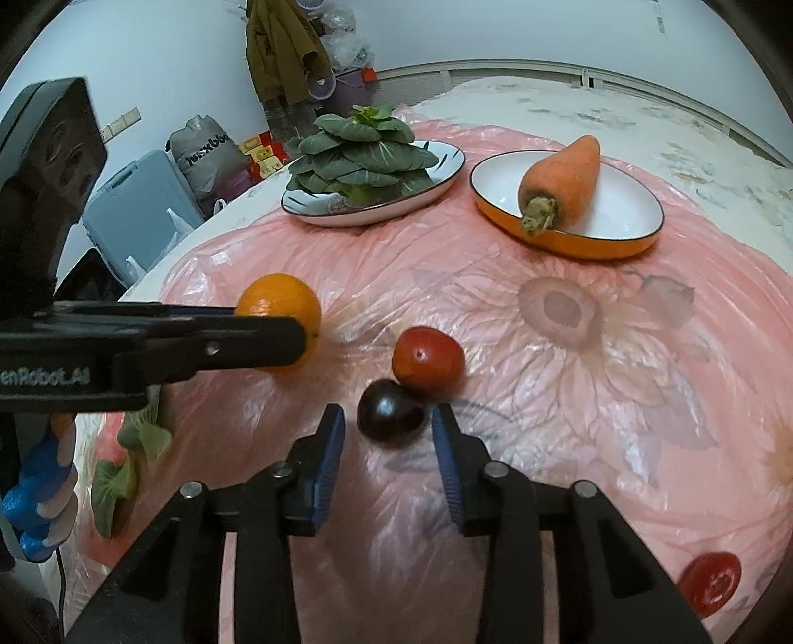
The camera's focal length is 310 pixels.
Query: I'm wondering whether the red fruit near (427, 360) is less wide than 2 inches. Answer yes or no.
Result: Yes
Query: Estimate the distance that separates the orange plate near (623, 222) and the red fruit near (427, 360). Measure in inches. Round it. Tell me briefly.
Result: roughly 8 inches
